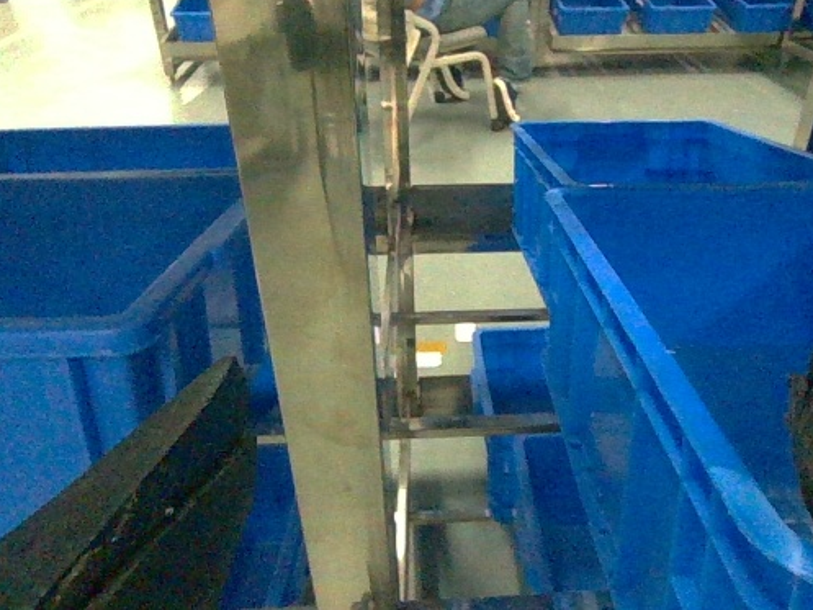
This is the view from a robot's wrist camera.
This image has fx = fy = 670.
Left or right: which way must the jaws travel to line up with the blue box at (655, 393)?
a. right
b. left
a
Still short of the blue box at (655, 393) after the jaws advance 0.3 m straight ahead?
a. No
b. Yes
a
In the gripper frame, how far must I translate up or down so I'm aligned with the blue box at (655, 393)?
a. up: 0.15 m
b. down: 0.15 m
b
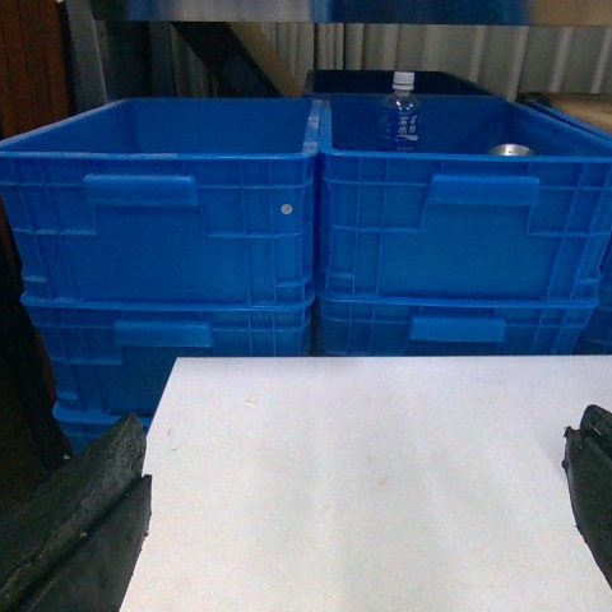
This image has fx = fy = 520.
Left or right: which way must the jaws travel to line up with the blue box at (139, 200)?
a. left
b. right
a
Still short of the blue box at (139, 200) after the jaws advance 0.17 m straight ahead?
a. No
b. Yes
b
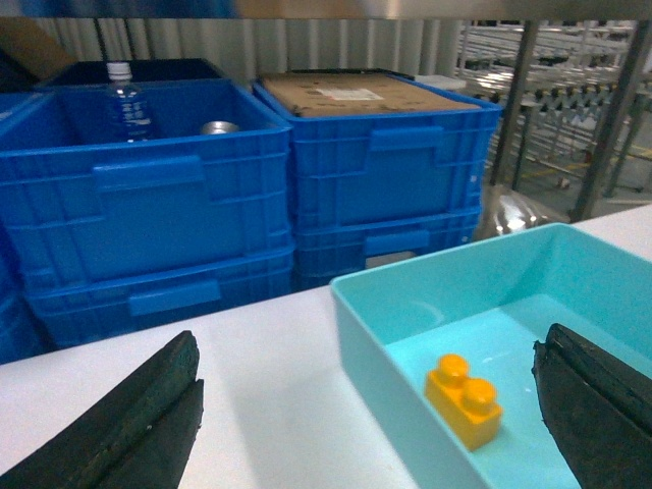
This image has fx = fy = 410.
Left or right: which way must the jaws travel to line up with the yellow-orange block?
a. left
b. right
b
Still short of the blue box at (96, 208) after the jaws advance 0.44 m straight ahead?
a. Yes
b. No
b
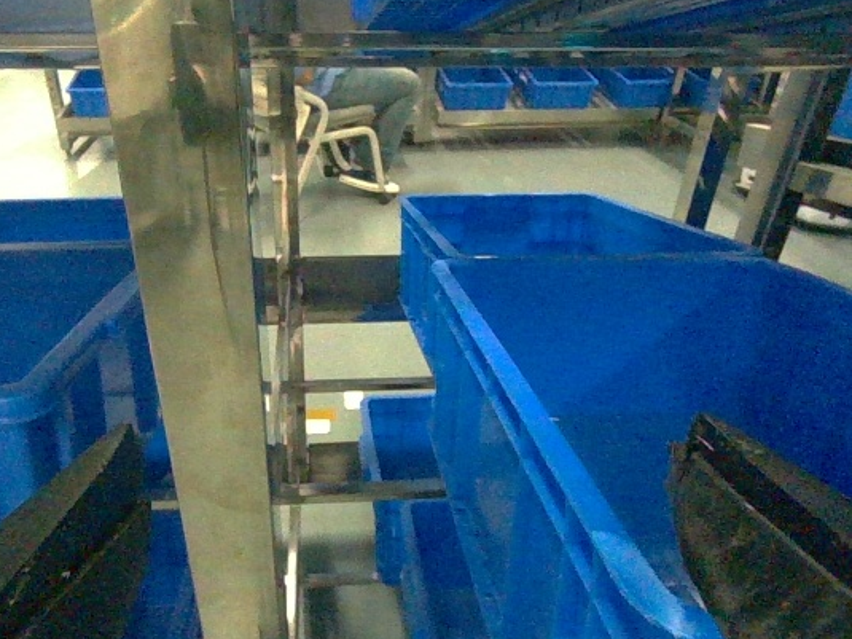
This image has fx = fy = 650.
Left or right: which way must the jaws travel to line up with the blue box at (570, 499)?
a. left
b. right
b
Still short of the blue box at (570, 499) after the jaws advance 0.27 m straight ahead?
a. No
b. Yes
a
